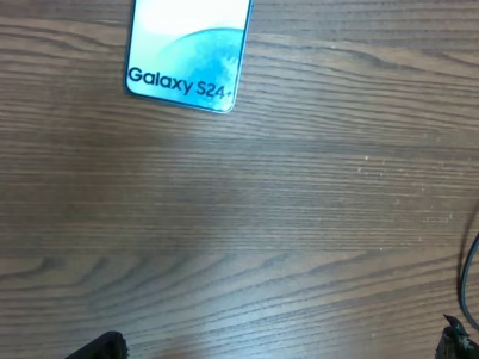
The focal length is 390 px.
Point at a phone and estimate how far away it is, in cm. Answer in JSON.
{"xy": [188, 33], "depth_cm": 25.6}
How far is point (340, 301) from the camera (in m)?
0.341
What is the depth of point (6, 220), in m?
0.272
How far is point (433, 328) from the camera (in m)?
0.368
